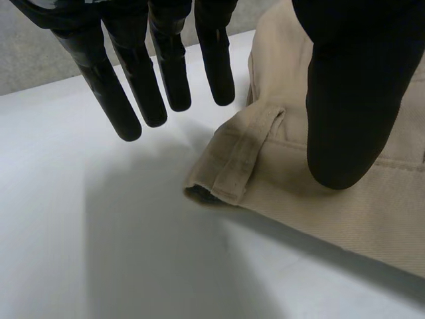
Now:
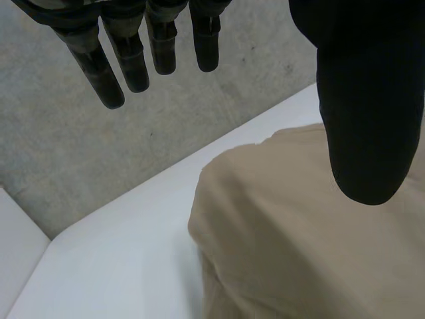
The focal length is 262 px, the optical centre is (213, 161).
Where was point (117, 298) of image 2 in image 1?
out of view
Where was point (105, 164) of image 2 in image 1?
out of view
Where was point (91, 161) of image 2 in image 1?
out of view
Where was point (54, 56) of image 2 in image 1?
out of view
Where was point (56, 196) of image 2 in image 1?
out of view
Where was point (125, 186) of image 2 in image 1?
[9, 84]
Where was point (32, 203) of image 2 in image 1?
out of view
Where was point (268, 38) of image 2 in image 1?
out of view
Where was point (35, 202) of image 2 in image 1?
out of view
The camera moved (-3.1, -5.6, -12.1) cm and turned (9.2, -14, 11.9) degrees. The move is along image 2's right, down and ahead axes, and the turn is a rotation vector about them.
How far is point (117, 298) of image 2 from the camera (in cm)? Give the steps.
Same point in image 1: out of view, so can't triangulate
Estimated depth ≈ 33.8 cm
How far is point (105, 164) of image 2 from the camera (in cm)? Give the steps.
Same point in image 1: out of view, so can't triangulate
Estimated depth ≈ 66.2 cm
